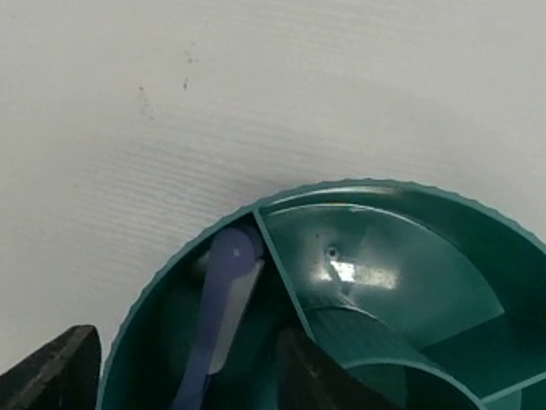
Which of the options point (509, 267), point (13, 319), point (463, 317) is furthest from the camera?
point (13, 319)

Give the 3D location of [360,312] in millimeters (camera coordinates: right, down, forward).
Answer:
(32, 40, 237)

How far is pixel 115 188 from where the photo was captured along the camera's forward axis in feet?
0.883

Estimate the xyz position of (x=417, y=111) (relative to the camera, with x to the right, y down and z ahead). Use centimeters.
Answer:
(5.9, -3.8, 27.6)

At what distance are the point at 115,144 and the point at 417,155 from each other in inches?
4.99

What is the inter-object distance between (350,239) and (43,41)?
15.4 centimetres

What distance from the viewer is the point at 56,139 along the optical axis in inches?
10.61

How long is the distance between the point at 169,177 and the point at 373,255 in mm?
91

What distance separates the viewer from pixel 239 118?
0.273m

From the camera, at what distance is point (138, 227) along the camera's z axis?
0.269 m

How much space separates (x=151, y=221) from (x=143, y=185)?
0.016 m

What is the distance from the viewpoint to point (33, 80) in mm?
270

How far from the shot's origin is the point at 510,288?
0.719 feet

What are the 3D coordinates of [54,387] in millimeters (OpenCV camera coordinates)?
(-37, 31, 104)

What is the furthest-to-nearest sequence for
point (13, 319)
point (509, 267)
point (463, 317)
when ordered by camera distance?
point (13, 319), point (463, 317), point (509, 267)

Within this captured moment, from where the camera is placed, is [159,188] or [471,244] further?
[159,188]

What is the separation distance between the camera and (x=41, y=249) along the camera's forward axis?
26.7 cm

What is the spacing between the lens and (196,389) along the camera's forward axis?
7.51 inches

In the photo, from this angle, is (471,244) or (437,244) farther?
(437,244)

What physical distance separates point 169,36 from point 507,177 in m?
0.152

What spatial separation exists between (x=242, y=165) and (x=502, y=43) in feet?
0.385

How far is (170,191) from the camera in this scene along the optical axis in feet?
0.886

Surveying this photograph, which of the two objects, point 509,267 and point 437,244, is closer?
point 509,267
